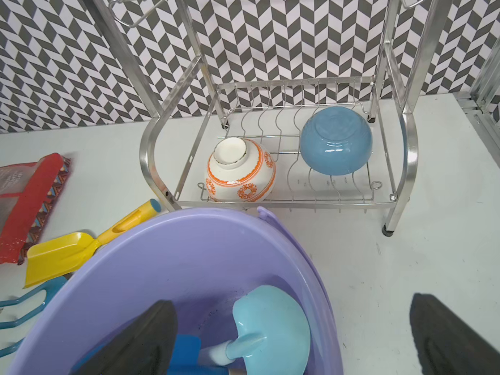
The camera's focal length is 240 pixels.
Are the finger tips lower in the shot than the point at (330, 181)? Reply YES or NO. YES
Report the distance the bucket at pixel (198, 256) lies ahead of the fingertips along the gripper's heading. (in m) 0.107 metres
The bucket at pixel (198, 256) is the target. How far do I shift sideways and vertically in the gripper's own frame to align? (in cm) Left 7.8 centimetres; down 8.4 centimetres
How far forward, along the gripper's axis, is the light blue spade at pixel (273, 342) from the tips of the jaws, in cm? 5.4 centimetres
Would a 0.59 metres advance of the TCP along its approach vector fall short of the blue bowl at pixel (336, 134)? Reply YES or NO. NO
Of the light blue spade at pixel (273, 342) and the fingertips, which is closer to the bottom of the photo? The light blue spade at pixel (273, 342)
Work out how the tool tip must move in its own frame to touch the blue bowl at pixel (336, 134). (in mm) Right 78 millimetres; down 26 millimetres; forward 268 millimetres
